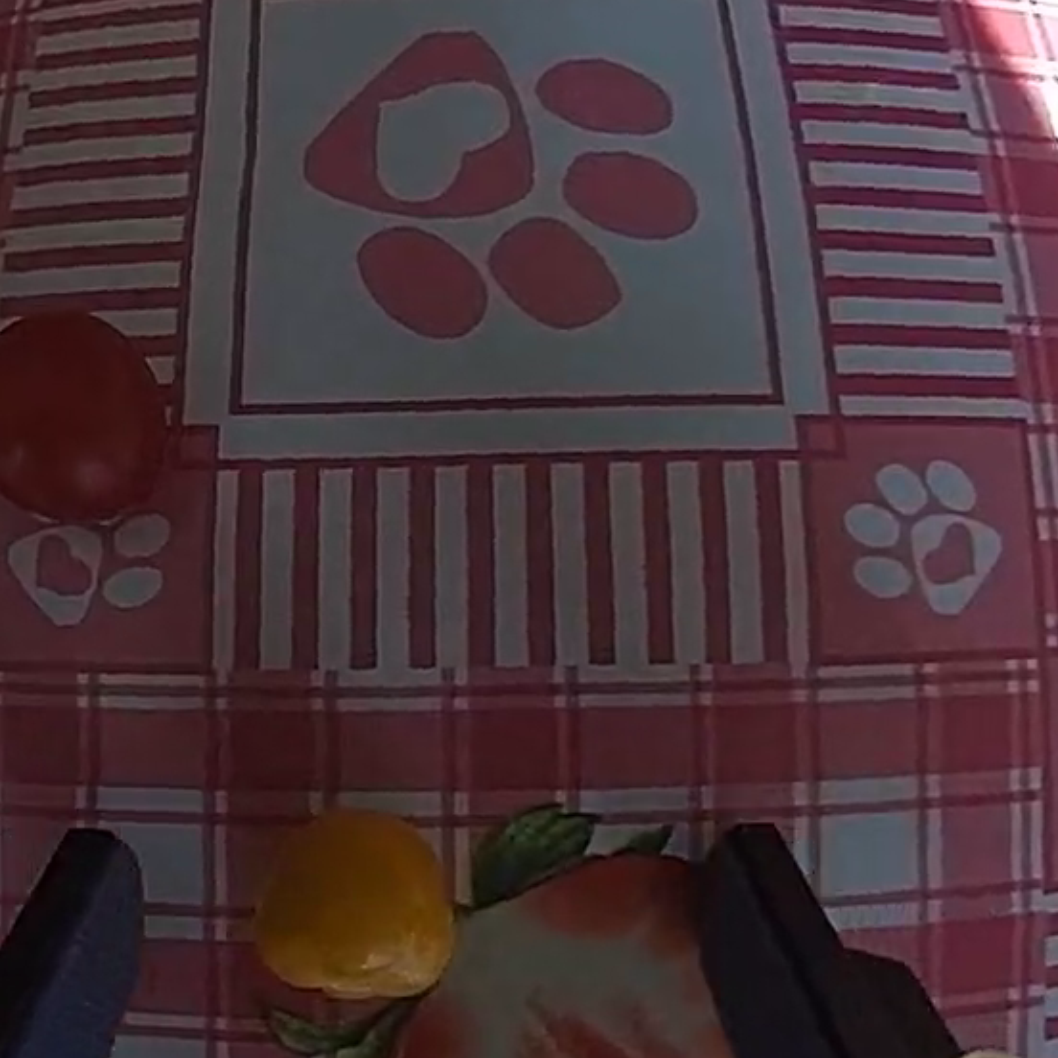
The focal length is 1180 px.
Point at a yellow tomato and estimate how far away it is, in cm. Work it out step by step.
Position in the image: (353, 913)
Edge pixels: (267, 886), (453, 923)
Size in the image = sqrt((453 - 267)^2 + (923 - 886)^2) = 190 px
Real size ≈ 1.8 cm
Distance from the camera = focal length * real size / size in the image = 1180 * 1.8 / 190 = 11.2 cm
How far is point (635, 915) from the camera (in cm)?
12.1
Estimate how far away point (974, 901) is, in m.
0.119
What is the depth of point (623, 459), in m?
0.131
